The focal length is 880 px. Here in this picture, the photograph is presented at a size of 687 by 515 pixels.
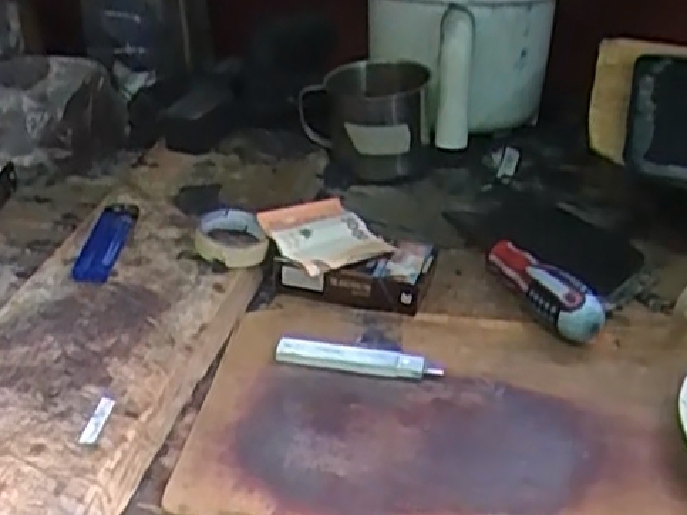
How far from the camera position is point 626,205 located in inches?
24.52

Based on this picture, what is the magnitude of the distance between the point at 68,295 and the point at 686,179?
0.390 metres

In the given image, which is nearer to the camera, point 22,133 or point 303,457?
point 303,457

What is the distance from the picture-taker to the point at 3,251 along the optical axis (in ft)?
1.959

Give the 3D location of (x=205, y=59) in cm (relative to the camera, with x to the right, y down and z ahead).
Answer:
(-13.8, -19.8, 87.6)

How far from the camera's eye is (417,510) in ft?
1.338

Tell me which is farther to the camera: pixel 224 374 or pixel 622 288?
pixel 622 288

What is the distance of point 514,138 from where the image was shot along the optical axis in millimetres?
741

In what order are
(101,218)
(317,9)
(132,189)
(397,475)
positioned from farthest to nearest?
(317,9) → (132,189) → (101,218) → (397,475)

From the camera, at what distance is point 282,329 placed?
525mm

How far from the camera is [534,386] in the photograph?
1.586 feet

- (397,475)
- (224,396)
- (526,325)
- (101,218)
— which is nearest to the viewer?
(397,475)

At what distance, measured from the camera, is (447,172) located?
0.714 metres

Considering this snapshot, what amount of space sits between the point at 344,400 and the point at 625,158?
0.259 metres

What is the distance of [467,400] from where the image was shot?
0.472 m

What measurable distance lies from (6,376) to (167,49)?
39.6cm

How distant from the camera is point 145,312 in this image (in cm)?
51.1

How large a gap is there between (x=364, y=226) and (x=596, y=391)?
0.182 meters

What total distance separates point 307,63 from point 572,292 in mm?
312

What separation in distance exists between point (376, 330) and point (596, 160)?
0.702 ft

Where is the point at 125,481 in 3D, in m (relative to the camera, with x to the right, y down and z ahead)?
(-0.103, 0.106, 0.414)

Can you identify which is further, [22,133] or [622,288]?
[22,133]

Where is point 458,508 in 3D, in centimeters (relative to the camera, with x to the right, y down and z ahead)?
(5.4, 11.7, 40.8)
